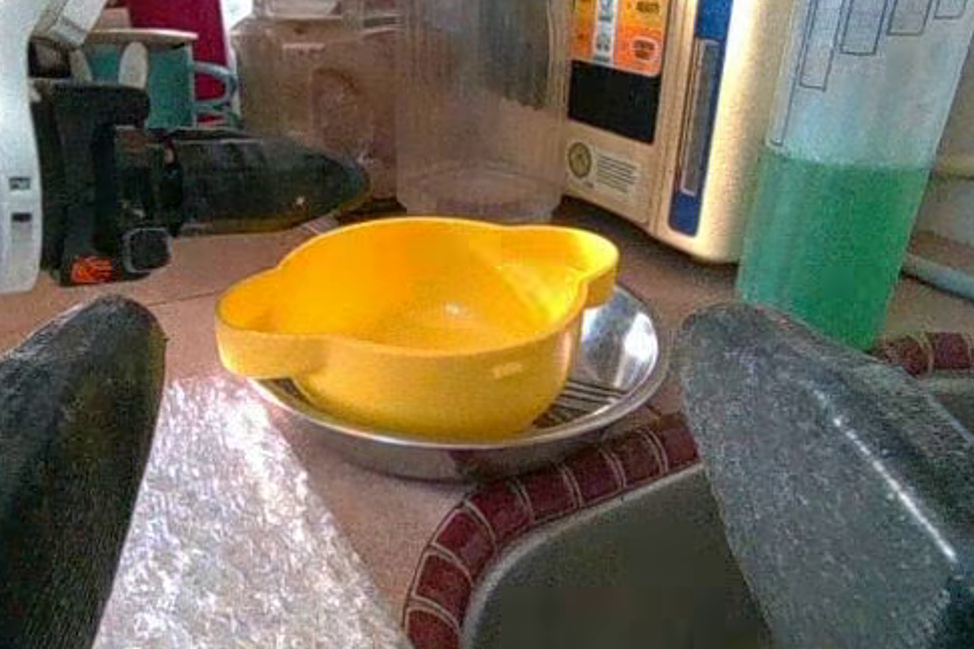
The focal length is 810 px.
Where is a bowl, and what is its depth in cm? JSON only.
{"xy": [425, 319], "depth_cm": 32.5}
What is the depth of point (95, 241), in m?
0.248
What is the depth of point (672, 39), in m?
0.366
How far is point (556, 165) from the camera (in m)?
0.441
